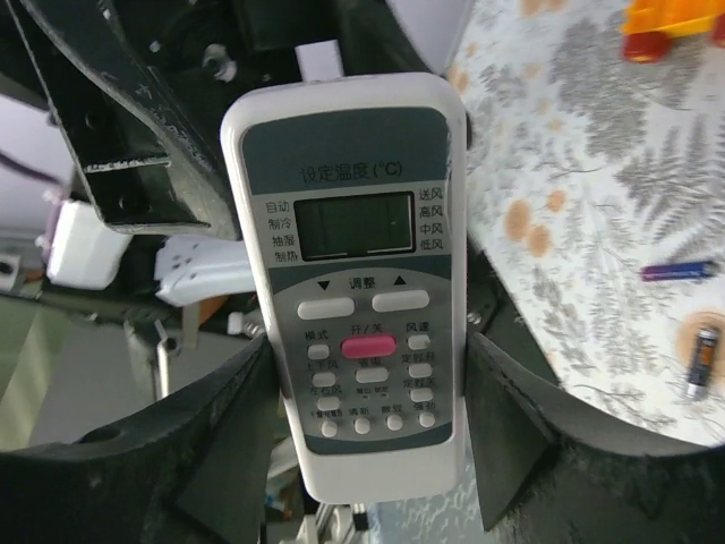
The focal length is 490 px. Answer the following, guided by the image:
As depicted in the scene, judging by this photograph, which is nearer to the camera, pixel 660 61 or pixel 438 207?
pixel 438 207

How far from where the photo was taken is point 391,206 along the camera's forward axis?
0.111 metres

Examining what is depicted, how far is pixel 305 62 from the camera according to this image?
695 millimetres

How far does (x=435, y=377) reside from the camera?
0.433ft

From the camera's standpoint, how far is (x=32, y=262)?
794 millimetres

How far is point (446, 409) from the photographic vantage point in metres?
0.136

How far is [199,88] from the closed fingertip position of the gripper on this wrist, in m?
0.127

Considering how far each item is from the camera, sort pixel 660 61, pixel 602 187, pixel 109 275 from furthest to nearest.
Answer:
pixel 109 275 → pixel 602 187 → pixel 660 61

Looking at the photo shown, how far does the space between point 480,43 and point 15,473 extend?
0.608m

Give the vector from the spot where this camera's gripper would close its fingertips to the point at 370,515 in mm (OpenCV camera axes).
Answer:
(11, 365, 619)

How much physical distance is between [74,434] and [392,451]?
2.518 m

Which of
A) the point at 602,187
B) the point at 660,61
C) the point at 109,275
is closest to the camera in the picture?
the point at 660,61

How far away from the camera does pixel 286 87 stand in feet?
0.341

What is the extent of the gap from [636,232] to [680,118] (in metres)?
0.077

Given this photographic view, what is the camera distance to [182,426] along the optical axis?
2.97 inches

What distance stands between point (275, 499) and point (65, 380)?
4.666 ft

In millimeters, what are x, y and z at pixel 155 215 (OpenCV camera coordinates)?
(-77, -21, 185)

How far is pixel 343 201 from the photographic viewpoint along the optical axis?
110 millimetres

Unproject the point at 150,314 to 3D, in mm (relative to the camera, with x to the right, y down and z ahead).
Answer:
(-234, 47, 544)

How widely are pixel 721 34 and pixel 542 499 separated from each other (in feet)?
0.977

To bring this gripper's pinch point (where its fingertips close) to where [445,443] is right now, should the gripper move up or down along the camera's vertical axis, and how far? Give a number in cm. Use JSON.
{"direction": "down", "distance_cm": 3.0}

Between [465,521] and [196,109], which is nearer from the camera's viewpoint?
[196,109]

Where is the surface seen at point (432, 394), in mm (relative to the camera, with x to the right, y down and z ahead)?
(19, 34, 134)

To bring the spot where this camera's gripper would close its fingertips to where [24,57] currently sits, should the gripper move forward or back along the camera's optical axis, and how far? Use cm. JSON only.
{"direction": "forward", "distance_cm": 8.0}

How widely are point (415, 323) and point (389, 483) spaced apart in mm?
55

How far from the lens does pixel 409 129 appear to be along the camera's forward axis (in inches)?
4.06
